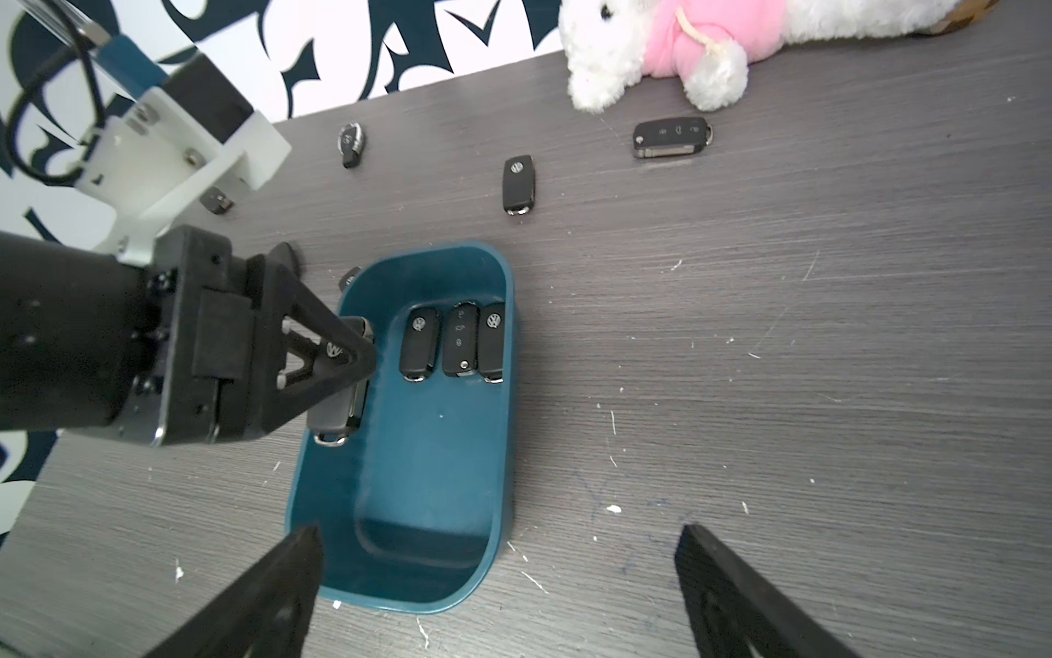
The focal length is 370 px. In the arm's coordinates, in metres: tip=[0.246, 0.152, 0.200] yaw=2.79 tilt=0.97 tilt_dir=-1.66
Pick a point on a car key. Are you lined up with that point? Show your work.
Car key: at (462, 321)
Where the gripper would land, going straight down: (609, 532)
Gap right in the picture: about -0.109 m
Gap up in the picture: about 0.158 m
Picture right, in the arm's axes = (cos(yaw), sin(yaw)) = (cos(2.79), sin(2.79)) = (-0.939, 0.344)
Picture up, in the arm's axes = (-sin(yaw), cos(yaw)) = (-0.344, -0.939)
Move = gap right * picture right + gap up * picture up = -0.109 * (-0.939, 0.344) + 0.158 * (-0.344, -0.939) = (0.048, -0.186) m
Target = tip + move = (0.246, 0.152) + (0.048, -0.186) = (0.294, -0.034) m
Distance to move = sqrt(0.048^2 + (-0.186)^2) = 0.192 m
Lined up (within 0.02 m)? 0.192 >= 0.02, so no
